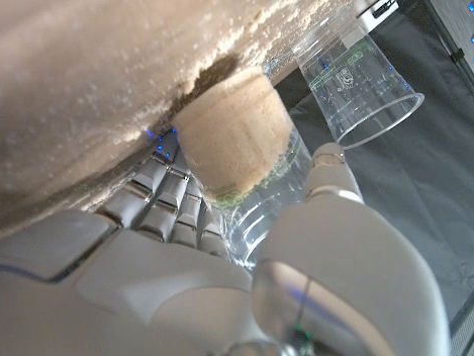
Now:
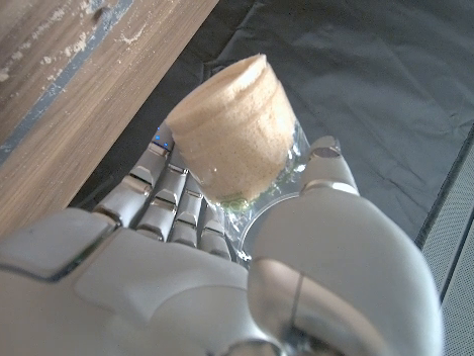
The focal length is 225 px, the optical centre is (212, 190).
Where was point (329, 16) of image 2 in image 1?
hidden
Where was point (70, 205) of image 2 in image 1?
hidden
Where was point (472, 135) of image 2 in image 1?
out of view
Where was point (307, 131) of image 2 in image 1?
hidden
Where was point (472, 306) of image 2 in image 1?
out of view
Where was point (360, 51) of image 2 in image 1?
[383, 178]
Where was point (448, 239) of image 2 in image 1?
out of view
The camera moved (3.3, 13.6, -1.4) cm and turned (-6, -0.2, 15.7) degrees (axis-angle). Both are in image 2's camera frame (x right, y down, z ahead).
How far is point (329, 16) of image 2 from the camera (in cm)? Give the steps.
Match in image 1: hidden, so can't triangulate
Depth by eye ≈ 60.7 cm
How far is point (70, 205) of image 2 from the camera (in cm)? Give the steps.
Match in image 1: hidden, so can't triangulate
Depth by eye ≈ 45.8 cm
